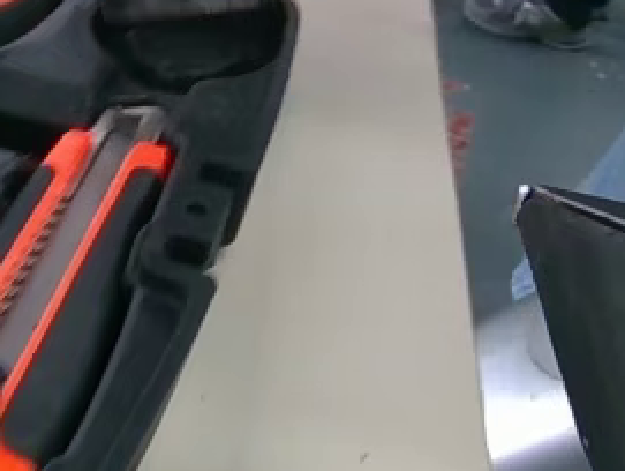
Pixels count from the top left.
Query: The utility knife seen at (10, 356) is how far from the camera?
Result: 17.0 centimeters
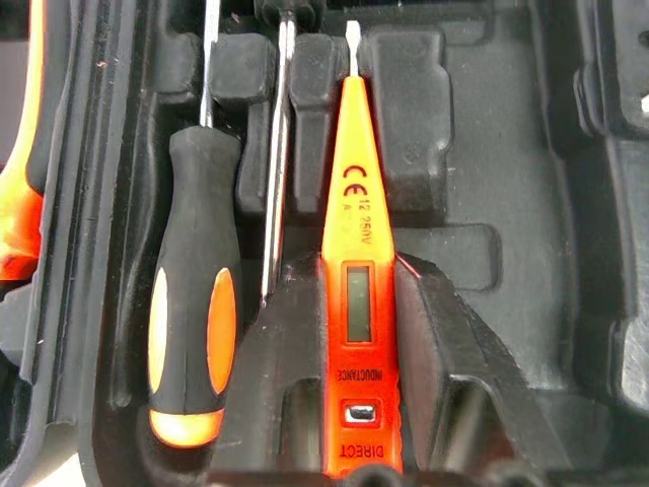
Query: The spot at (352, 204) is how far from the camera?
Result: 9.4 centimeters
